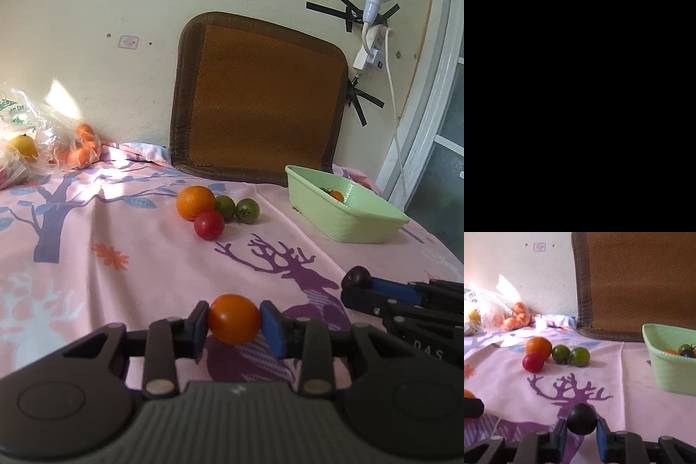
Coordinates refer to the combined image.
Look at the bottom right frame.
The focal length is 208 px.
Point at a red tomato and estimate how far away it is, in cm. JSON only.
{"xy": [532, 362], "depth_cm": 27.3}
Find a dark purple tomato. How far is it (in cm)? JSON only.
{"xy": [582, 418], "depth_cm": 13.2}
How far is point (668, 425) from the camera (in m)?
0.189
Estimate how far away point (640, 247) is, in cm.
40.5
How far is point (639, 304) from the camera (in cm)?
46.9
